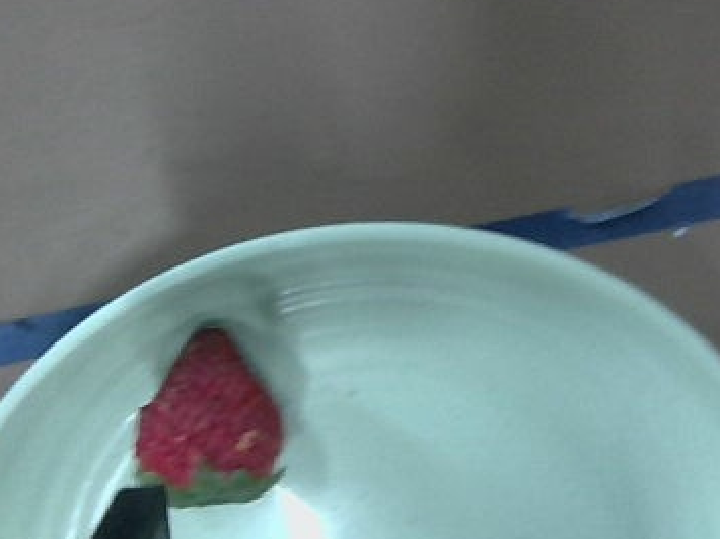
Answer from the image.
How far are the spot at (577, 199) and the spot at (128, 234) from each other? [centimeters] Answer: 9.8 cm
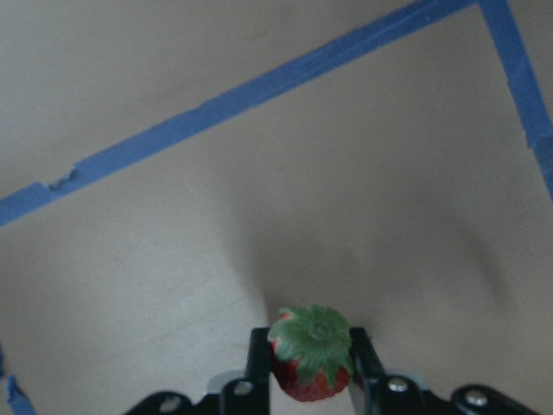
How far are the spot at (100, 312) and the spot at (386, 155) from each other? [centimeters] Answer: 13.6 cm
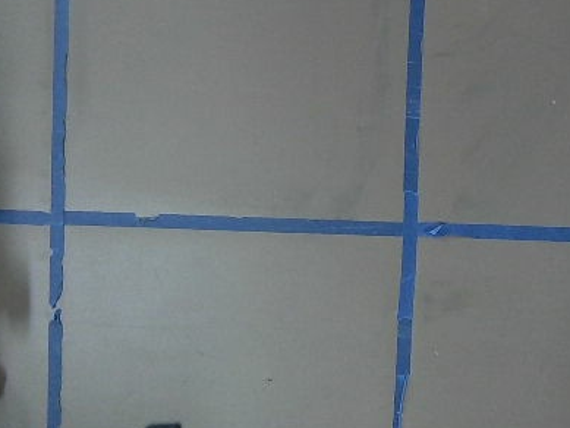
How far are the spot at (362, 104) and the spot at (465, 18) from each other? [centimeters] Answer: 9.0 cm
